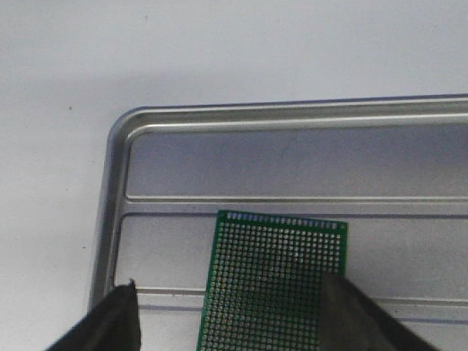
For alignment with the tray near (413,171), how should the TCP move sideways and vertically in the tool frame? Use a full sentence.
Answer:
In the plane normal to the approach direction, the tool must move to align with the tray near (413,171) by 8.5 cm to the right and 0.9 cm up.
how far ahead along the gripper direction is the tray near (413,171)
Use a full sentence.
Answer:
For the fingertips to be even with the tray near (413,171), the arm must advance 9.7 cm.
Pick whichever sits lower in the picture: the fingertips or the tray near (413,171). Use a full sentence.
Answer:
In the picture, the fingertips appear lower than the tray near (413,171).
